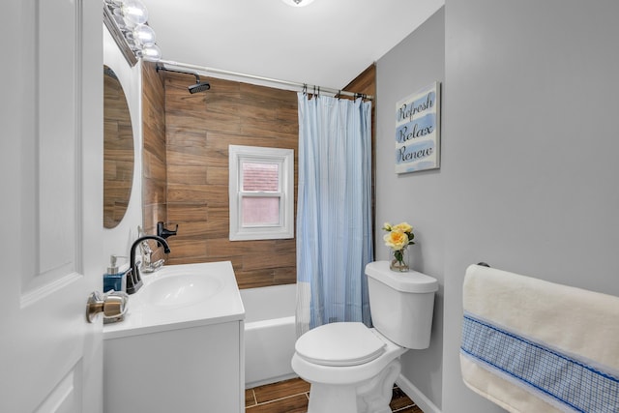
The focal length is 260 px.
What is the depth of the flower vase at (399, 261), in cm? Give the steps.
Edge pixels: (402, 249), (402, 272)
Physical span ≈ 14.5 cm
Apparent span = 272 - 249 = 23 px
Depth = focal length × physical span / apparent span = 260 × 14.5 / 23 = 163.9 cm
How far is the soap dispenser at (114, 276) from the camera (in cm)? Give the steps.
Edge pixels: (118, 255), (113, 291)
Physical span ≈ 15.3 cm
Apparent span = √((118 - 113)² + (291 - 255)²) = 36 px
Depth = focal length × physical span / apparent span = 260 × 15.3 / 36 = 110.5 cm
